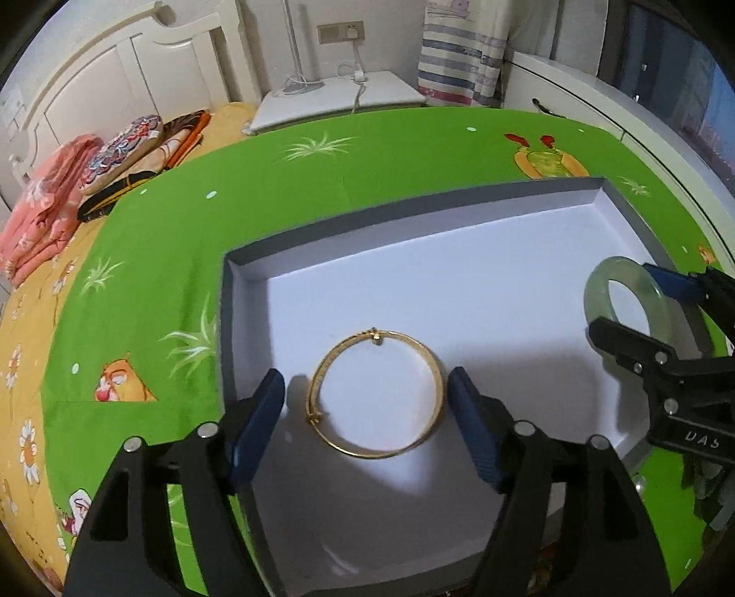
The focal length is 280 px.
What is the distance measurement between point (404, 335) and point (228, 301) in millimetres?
88

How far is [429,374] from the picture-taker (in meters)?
0.127

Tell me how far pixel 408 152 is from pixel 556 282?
6.59 inches

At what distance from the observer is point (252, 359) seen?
0.128 meters

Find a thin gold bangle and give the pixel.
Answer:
(432,368)

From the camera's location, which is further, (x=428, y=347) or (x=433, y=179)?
(x=433, y=179)

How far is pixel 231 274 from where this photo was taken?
0.450 feet

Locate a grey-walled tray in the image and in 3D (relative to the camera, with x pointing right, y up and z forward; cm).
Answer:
(239, 294), at (-6.7, 0.4, 14.0)

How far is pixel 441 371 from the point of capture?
0.128 m

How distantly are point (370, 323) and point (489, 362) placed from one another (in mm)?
64

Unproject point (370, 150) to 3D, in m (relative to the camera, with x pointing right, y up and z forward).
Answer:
(0.004, 0.140, 0.234)

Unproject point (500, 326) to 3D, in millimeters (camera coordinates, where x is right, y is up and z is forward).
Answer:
(70, -13, 136)

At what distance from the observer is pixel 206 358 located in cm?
14.2

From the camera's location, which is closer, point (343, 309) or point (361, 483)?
point (361, 483)

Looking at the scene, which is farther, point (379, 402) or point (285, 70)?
point (285, 70)

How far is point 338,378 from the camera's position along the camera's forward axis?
0.129 meters

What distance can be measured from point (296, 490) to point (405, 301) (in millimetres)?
108

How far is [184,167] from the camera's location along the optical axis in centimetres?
26.7

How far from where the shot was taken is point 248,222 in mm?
196
